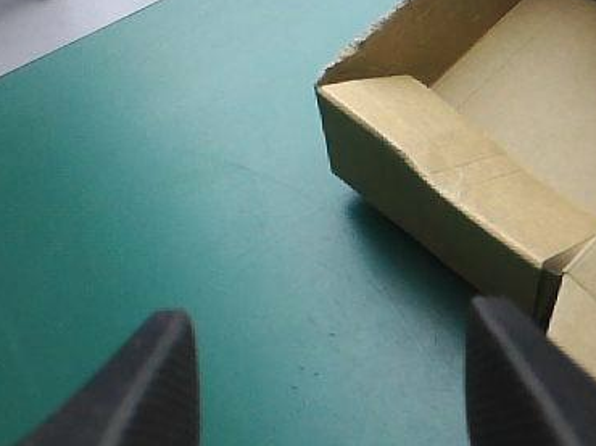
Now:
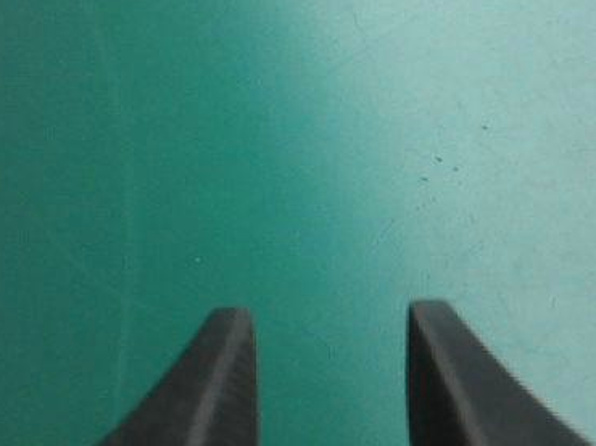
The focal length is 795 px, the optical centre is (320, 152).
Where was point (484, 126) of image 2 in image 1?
[331, 333]
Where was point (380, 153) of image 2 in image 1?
[256, 371]
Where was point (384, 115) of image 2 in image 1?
[253, 337]
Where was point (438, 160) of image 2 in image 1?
[302, 368]
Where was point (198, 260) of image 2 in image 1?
out of view
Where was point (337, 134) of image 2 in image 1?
[218, 361]
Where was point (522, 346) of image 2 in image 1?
out of view
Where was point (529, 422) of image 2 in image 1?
on the gripper
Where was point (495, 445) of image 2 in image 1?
on the gripper
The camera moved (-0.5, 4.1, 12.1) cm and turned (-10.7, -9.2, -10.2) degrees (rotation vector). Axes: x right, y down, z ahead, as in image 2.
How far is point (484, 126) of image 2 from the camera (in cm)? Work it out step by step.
In image 1: (331, 333)
Lens distortion: small
Without the rotation = (331, 333) rotated by (10.7, 9.2, 10.2) degrees = (439, 194)
Shift in y = 194 - 126 = 68 px
Pixels from centre = 194 - 152 = 42 px
Depth = (focal length * move down - pixels from centre * move ahead) / shift = (795 * 4.1 - 42 * 12.1) / 68 = (3259.5 - 508.2) / 68 = 2751.3 / 68 = 40.5 cm
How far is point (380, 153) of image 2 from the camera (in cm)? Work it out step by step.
In image 1: (256, 371)
Lens distortion: small
Without the rotation = (256, 371) rotated by (10.7, 9.2, 10.2) degrees = (360, 214)
Shift in y = 214 - 153 = 61 px
Pixels from centre = 214 - 152 = 62 px
Depth = (focal length * move down - pixels from centre * move ahead) / shift = (795 * 4.1 - 62 * 12.1) / 61 = (3259.5 - 750.2) / 61 = 2509.3 / 61 = 41.1 cm
